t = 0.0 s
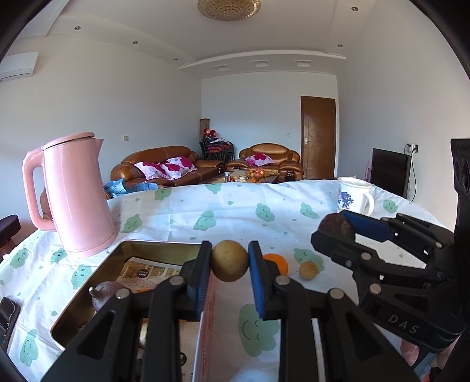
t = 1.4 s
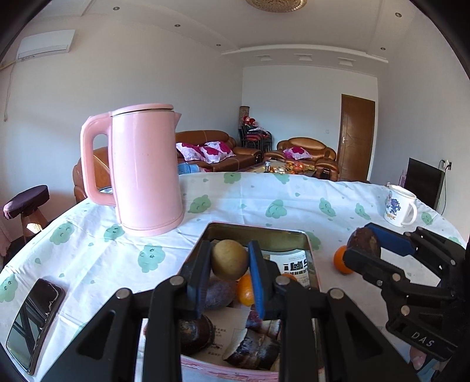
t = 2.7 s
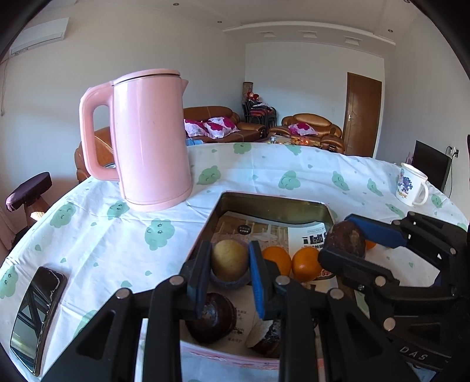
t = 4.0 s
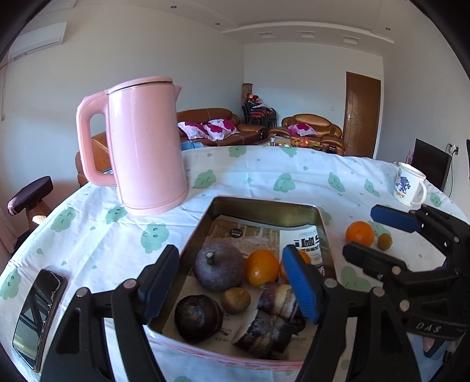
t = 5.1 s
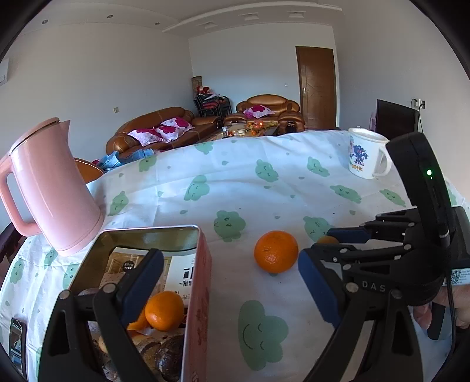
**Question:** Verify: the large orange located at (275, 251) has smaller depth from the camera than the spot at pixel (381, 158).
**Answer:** Yes

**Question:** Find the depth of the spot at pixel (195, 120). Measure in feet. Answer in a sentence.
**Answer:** From where the picture was taken, the spot at pixel (195, 120) is about 10.5 ft away.

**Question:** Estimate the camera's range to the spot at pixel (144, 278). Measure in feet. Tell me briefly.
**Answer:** The spot at pixel (144, 278) sits 0.3 ft from the camera.

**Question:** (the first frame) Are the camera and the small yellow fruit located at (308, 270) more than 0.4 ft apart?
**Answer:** Yes

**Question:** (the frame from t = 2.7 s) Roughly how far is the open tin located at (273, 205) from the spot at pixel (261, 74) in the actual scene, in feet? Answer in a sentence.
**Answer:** The estimated distance from the spot at pixel (261, 74) to the open tin located at (273, 205) is 15.4 ft.

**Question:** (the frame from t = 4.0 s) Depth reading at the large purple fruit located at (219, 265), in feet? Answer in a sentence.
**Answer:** The range from the camera to the large purple fruit located at (219, 265) is 0.5 ft.

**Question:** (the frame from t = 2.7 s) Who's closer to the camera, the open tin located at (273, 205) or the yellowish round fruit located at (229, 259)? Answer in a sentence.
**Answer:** Weighing the open tin located at (273, 205) against the yellowish round fruit located at (229, 259) for camera distance, the nearer is the yellowish round fruit.

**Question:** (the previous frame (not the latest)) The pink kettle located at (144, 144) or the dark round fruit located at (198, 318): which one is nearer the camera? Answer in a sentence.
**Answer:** Of the pink kettle located at (144, 144) and the dark round fruit located at (198, 318), the one in front from the camera's view is the dark round fruit.

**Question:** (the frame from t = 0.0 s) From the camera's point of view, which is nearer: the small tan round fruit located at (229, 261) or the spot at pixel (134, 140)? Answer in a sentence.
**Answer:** Of the small tan round fruit located at (229, 261) and the spot at pixel (134, 140), the one in front from the camera's view is the small tan round fruit located at (229, 261).

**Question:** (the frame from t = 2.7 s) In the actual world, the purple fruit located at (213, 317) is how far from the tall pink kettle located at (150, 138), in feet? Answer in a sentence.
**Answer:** The estimated distance from the tall pink kettle located at (150, 138) to the purple fruit located at (213, 317) is 0.8 ft.

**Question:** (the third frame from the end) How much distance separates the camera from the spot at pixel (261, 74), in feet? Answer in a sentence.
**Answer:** Measured from the camera, the spot at pixel (261, 74) is 12.0 ft away.

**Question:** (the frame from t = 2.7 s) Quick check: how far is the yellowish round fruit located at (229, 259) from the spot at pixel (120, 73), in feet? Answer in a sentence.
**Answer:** The real-world distance between the yellowish round fruit located at (229, 259) and the spot at pixel (120, 73) is approximately 8.7 ft.

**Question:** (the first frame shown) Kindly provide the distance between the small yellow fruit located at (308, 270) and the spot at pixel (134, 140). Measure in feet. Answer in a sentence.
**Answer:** The real-world distance between the small yellow fruit located at (308, 270) and the spot at pixel (134, 140) is approximately 10.3 ft.

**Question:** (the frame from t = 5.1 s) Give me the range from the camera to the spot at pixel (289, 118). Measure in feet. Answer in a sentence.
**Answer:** The distance from the camera to the spot at pixel (289, 118) comes out to 9.5 ft.

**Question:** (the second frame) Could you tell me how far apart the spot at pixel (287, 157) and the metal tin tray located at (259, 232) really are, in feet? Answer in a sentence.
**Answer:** The Euclidean distance from the spot at pixel (287, 157) to the metal tin tray located at (259, 232) measures 11.0 ft.

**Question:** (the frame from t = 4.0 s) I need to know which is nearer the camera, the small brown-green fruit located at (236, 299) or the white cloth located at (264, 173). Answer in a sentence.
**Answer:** Between the small brown-green fruit located at (236, 299) and the white cloth located at (264, 173), the one that comes first in depth is the small brown-green fruit.

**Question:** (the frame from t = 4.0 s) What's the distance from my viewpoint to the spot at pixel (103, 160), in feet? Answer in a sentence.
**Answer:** The distance from the camera to the spot at pixel (103, 160) is 3.3 ft.

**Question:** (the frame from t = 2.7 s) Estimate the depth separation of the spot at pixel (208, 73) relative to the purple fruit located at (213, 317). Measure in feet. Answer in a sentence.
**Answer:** Along the depth axis, the spot at pixel (208, 73) lies beyond the purple fruit located at (213, 317) by 9.0 ft.

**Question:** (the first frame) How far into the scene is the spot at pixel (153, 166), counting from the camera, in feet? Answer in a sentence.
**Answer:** The spot at pixel (153, 166) appears at a camera distance of 7.5 ft.

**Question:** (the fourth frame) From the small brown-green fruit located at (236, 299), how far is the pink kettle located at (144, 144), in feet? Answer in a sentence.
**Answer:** A string stretched from the small brown-green fruit located at (236, 299) to the pink kettle located at (144, 144) would measure 0.8 ft.

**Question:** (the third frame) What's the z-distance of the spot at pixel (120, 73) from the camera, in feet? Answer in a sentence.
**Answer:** The spot at pixel (120, 73) lies at roughly 5.1 ft from the camera.

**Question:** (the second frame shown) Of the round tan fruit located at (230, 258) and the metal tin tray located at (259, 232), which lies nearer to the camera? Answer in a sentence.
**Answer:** For the round tan fruit located at (230, 258) versus the metal tin tray located at (259, 232), closer to the camera is the round tan fruit.

